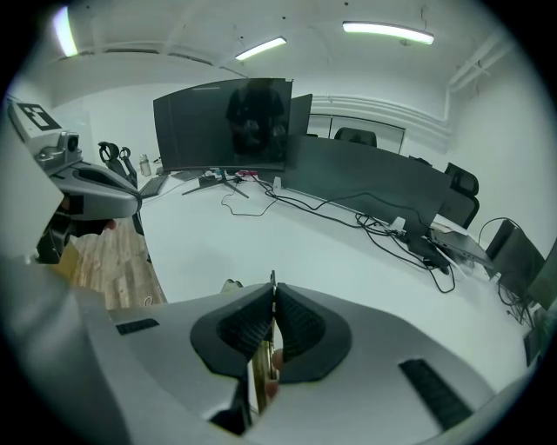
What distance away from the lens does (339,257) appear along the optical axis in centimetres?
29.9

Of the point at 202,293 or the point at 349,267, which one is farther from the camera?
the point at 349,267

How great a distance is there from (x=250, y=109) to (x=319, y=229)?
0.495 metres

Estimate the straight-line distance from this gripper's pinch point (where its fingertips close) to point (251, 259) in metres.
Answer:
0.188

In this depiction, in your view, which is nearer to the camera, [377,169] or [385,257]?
[385,257]

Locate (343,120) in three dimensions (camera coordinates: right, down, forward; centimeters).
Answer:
(162.0, -251.0, 265.4)

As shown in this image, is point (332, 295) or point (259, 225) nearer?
point (332, 295)

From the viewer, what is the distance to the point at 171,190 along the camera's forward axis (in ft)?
1.924

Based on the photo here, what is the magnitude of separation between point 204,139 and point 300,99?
0.478 m

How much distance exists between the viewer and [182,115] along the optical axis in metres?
0.386

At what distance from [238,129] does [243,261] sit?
477 mm

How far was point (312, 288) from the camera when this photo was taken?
9.12 inches

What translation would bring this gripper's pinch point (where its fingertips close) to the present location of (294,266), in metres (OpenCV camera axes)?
(0.040, 0.049, 0.168)

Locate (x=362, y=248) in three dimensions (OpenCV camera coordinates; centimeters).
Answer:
(23.2, 8.0, 32.7)

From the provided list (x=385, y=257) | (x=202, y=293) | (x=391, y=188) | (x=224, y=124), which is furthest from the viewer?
(x=224, y=124)

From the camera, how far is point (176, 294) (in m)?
0.192

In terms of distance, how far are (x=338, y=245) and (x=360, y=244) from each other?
72 millimetres

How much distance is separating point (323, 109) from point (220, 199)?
3.631 metres

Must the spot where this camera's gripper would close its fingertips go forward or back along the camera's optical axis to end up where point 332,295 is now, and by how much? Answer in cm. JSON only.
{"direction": "forward", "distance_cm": 11.2}

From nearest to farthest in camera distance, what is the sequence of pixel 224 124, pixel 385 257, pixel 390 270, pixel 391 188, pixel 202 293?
pixel 202 293
pixel 390 270
pixel 385 257
pixel 391 188
pixel 224 124

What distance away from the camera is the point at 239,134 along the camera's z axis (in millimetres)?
451

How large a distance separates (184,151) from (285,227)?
56.7 cm

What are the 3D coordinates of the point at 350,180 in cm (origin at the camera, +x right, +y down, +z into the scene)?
(26.4, -14.6, 44.3)

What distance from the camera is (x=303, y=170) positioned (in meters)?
0.542

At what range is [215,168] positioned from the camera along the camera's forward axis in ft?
1.744

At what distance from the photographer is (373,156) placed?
0.359 metres

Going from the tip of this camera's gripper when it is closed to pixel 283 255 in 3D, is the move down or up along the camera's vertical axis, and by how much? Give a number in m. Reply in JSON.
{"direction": "down", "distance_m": 0.030}
